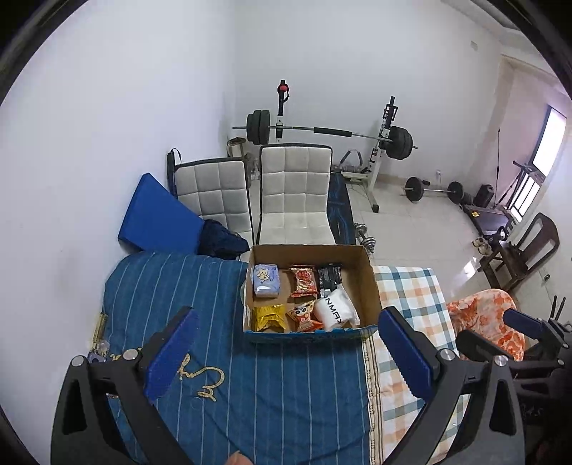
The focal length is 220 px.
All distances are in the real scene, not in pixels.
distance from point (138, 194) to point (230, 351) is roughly 66 cm
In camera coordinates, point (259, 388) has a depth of 46 cm.
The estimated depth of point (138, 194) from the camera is 69 cm.
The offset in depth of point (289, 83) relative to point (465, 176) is -56 cm.
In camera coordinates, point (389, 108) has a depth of 156 cm.
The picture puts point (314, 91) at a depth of 170 cm.
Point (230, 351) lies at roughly 52 cm from the camera.
